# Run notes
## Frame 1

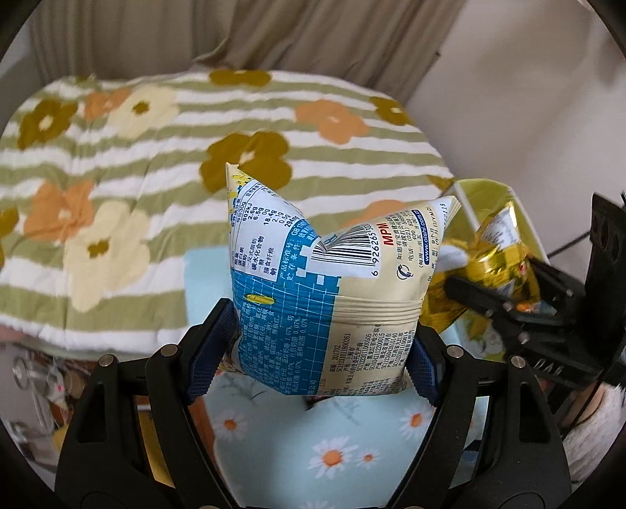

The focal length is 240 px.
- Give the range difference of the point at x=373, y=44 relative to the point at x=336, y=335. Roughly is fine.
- The point at x=373, y=44 is more remote from the camera than the point at x=336, y=335 by 89 centimetres.
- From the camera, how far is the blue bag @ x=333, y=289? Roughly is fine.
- From the lens, the blue bag @ x=333, y=289 is about 8 centimetres away.
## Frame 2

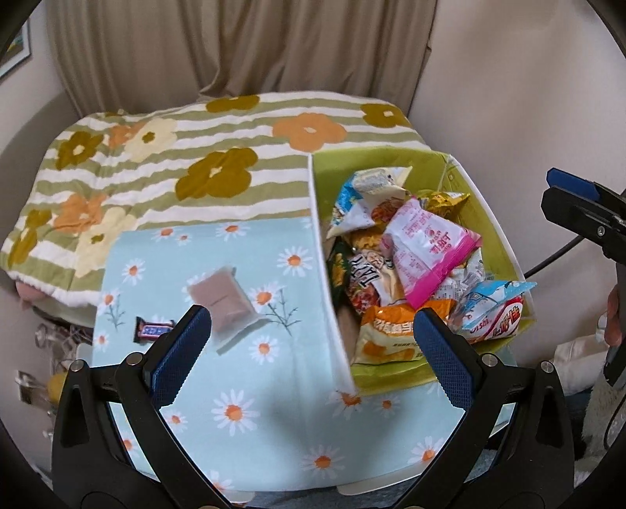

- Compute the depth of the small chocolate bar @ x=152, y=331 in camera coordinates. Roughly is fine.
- The distance between the camera and the small chocolate bar @ x=152, y=331 comes out to 27 centimetres.
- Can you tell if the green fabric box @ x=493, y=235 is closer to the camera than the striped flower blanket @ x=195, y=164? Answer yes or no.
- yes
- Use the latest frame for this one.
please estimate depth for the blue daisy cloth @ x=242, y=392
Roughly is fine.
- Measured from the camera, the blue daisy cloth @ x=242, y=392 is 26 centimetres away.
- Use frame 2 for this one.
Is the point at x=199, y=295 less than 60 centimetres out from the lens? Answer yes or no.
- yes
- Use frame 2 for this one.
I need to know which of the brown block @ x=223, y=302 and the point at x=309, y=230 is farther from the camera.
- Of the brown block @ x=223, y=302 and the point at x=309, y=230, the one farther from the camera is the point at x=309, y=230.
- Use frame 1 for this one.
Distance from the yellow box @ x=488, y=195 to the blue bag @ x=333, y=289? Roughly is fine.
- Measured in 3D, the distance from the blue bag @ x=333, y=289 to the yellow box @ x=488, y=195 is 53 centimetres.
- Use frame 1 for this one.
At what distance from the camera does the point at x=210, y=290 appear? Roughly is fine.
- Seen from the camera, the point at x=210, y=290 lies at a depth of 27 centimetres.
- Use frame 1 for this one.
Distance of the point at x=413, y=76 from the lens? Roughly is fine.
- The camera is separated from the point at x=413, y=76 by 109 centimetres.
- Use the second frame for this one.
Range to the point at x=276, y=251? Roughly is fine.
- The distance from the camera to the point at x=276, y=251 is 38 centimetres.
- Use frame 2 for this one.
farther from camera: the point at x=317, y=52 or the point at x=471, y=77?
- Measured from the camera, the farther of the point at x=317, y=52 and the point at x=471, y=77 is the point at x=317, y=52.
